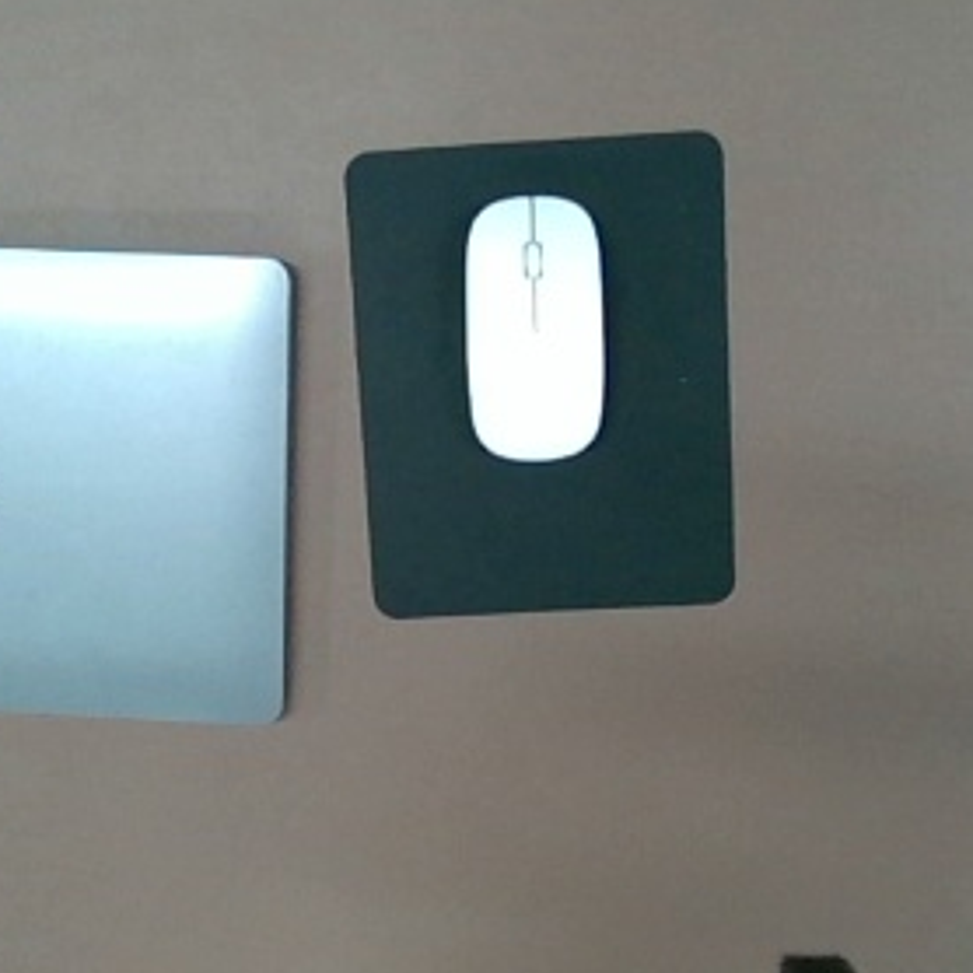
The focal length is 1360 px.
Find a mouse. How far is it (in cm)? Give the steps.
Position in the image: (533, 243)
Endpoints: (535, 197), (535, 460)
Span in the image = 460 - 197 = 263 px
True span ~ 11.2 cm
Depth = focal length * true span / span in the image = 1360 * 11.2 / 263 = 57.9 cm
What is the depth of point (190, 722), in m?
0.634
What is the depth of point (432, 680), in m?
0.629
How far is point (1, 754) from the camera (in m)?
0.641
